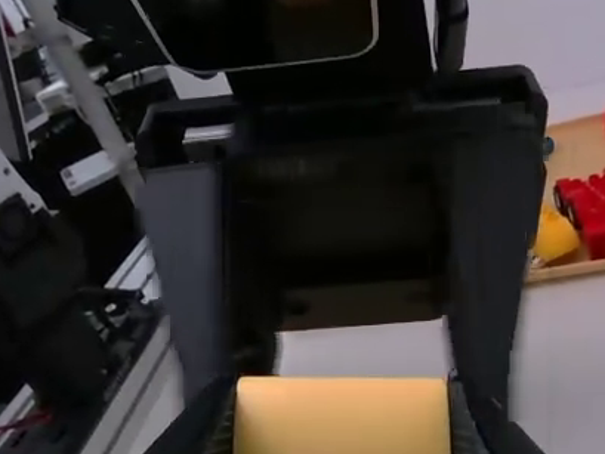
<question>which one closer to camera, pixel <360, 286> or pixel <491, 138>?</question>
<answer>pixel <491, 138></answer>
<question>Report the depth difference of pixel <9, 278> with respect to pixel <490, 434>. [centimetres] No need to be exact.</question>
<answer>approximately 35 centimeters</answer>
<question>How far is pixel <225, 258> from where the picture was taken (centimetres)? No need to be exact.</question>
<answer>approximately 12 centimeters</answer>
